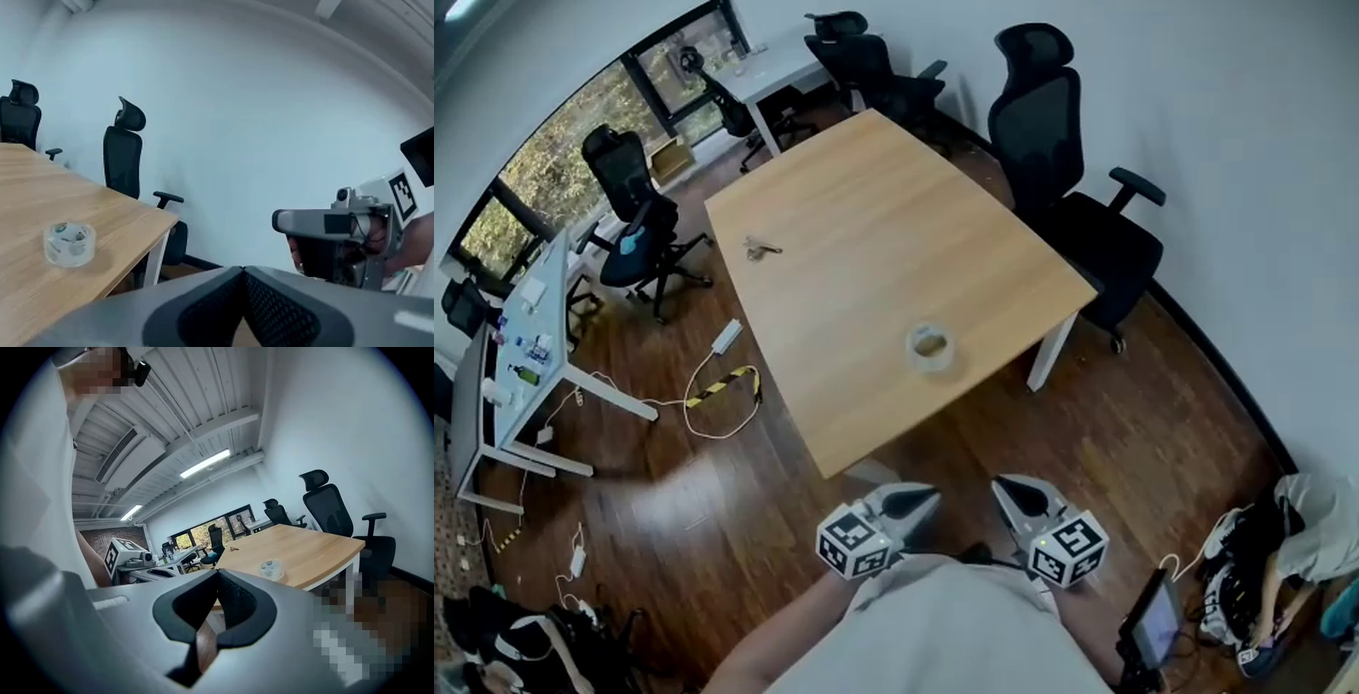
Q: Estimate the distance between the camera and point (388, 168). Use m.
A: 1.28 m
Q: Estimate the distance between the camera and point (151, 175). Use m.
A: 1.54 m
Q: Estimate the distance between the camera and point (225, 213). Use m.
A: 1.50 m
